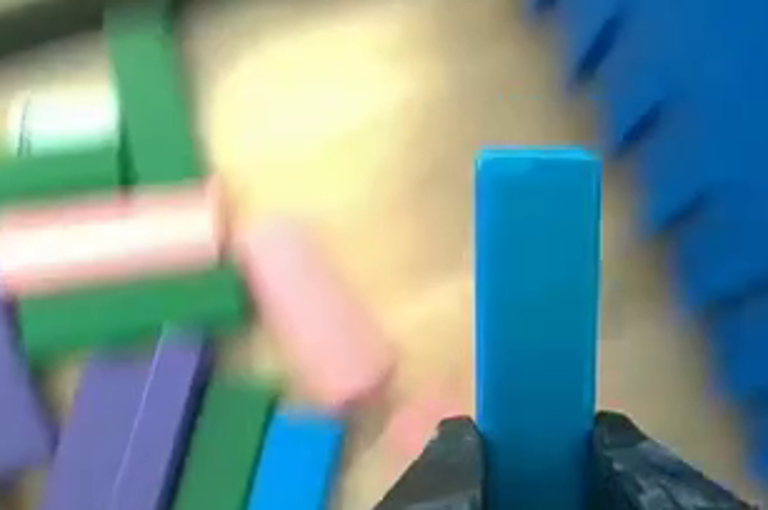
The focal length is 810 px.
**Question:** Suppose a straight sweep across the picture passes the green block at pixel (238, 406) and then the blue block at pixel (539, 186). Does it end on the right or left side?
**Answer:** right

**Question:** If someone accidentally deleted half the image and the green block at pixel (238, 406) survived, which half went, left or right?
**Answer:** right

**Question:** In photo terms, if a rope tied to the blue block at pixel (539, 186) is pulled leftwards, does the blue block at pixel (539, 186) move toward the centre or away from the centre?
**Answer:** toward the centre

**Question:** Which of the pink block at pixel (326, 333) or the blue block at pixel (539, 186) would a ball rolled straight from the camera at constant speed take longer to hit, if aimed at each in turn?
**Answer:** the pink block

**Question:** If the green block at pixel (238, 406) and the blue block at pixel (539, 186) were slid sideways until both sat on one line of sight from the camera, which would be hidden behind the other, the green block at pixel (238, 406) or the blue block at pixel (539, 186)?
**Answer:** the green block

